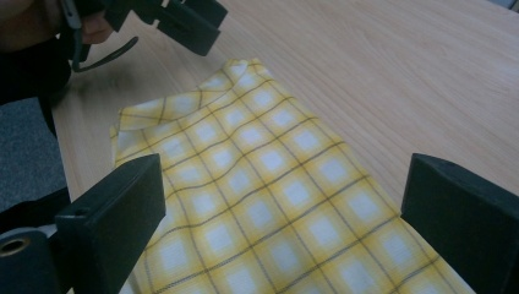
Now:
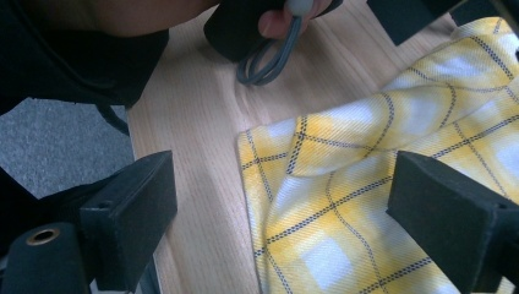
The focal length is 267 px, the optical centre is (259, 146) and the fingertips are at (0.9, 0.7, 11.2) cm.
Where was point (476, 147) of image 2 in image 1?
[215, 114]
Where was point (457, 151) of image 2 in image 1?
[207, 117]
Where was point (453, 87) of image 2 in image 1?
[202, 91]
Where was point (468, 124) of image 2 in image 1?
[212, 105]
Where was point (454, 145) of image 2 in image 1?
[206, 115]
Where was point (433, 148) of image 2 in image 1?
[197, 118]
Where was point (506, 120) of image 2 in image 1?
[231, 102]
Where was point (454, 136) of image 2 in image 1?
[206, 111]
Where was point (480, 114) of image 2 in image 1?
[219, 101]
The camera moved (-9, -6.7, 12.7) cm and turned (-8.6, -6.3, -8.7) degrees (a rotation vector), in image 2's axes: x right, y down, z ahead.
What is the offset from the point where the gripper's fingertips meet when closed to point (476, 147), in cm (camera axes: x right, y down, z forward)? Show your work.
In image 1: (215, 114)
Lens distortion: small
With the camera's turn undone = (215, 114) rotated by (8.6, 6.3, 8.7) degrees = (252, 69)
Parallax in x = 252 - 476 = -224 px
Pixels from centre = 252 - 259 = -7 px
Depth = (focal length × move right - pixels from centre × move ahead) / parallax = (267 × (-9) - (-7) × 12.7) / (-224) = (-2403 - (-88.9)) / (-224) = -2314.1 / (-224) = 10.3 cm
Right of the camera = (x - centre x) × depth / focal length = (476 - 259) × 10.3 / 267 = 8.4 cm
Down from the camera = (y - centre y) × depth / focal length = (147 - 146) × 10.3 / 267 = 0.0 cm
From the fingertips = (right, down, depth) - fingertips = (8.4, 0.0, 10.3) - (0.9, 0.7, 11.2) = (7.5, -0.7, -0.9) cm
Between the fingers? no
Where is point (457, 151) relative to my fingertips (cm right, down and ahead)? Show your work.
In image 1: (207, 117)
Lens distortion: small
With the camera's turn undone = (207, 117) rotated by (8.6, 6.3, 8.7) degrees = (244, 71)
Parallax in x = 244 - 457 = -213 px
Pixels from centre = 244 - 259 = -15 px
Depth = (focal length × move right - pixels from centre × move ahead) / parallax = (267 × (-9) - (-15) × 12.7) / (-213) = (-2403 - (-190.5)) / (-213) = -2212.5 / (-213) = 10.4 cm
Right of the camera = (x - centre x) × depth / focal length = (457 - 259) × 10.4 / 267 = 7.7 cm
Down from the camera = (y - centre y) × depth / focal length = (151 - 146) × 10.4 / 267 = 0.2 cm
From the fingertips = (right, down, depth) - fingertips = (7.7, 0.2, 10.4) - (0.9, 0.7, 11.2) = (6.8, -0.5, -0.8) cm
Between the fingers? no
